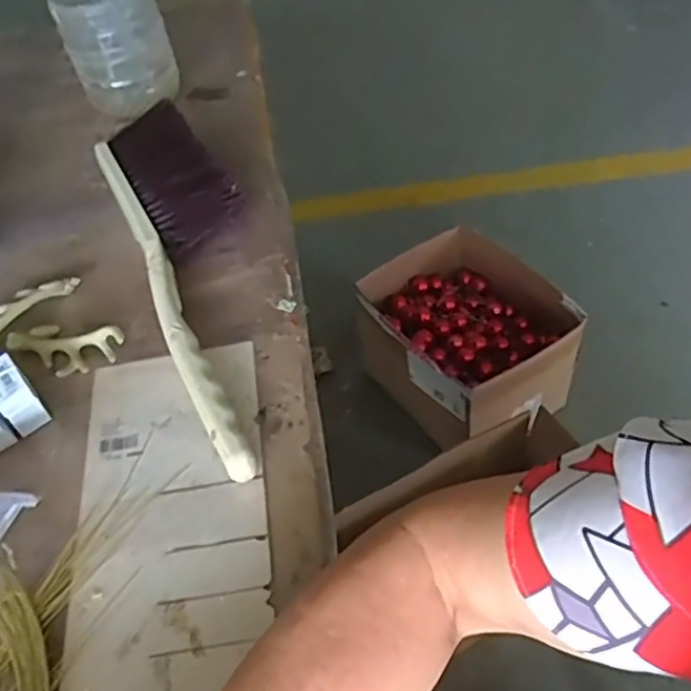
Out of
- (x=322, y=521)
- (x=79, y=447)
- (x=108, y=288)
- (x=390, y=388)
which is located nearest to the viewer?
(x=322, y=521)

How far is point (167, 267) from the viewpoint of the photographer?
0.506 m

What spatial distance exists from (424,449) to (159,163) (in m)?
0.805

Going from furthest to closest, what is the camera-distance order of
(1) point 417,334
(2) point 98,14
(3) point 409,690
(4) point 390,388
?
(4) point 390,388 > (1) point 417,334 > (2) point 98,14 > (3) point 409,690

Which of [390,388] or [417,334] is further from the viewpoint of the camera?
[390,388]

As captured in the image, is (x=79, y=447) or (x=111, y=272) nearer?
(x=79, y=447)

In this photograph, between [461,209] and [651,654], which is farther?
[461,209]

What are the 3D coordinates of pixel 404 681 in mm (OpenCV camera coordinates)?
(27, 151, 301)

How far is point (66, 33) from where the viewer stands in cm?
65.1

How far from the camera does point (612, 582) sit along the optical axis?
0.236 metres

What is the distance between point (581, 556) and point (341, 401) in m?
1.066

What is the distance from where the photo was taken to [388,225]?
1.740m

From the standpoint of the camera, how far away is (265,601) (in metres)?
0.363

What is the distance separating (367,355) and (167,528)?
3.137ft

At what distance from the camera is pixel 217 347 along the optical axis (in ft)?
1.579

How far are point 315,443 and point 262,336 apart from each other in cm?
10.0

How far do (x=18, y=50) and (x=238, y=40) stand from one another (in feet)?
0.901

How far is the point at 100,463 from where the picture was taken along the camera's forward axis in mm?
430

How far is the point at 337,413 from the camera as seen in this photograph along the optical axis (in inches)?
51.18

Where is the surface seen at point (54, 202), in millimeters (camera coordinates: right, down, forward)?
(-274, -135, 629)

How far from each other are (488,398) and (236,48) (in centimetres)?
60.0

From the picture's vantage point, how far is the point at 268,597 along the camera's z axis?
0.365 metres

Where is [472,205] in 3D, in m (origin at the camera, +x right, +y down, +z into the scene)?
(0.311, -0.344, 1.644)
